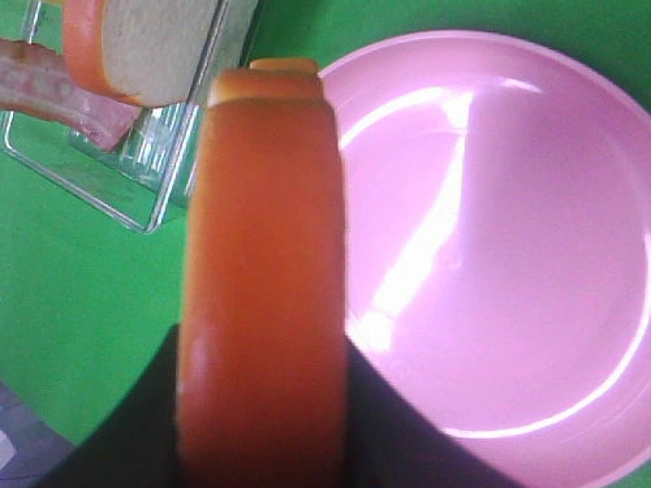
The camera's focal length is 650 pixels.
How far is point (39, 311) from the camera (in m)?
0.476
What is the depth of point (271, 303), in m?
0.078
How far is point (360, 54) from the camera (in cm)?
30.0
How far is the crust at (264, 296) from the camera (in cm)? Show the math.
True size ≈ 2.0 cm
Endpoints: (184, 296), (345, 296)
Apparent size = 345 - 184 = 161 px
Depth = focal length × true size / apparent size = 650 × 2.0 / 161 = 8.1 cm
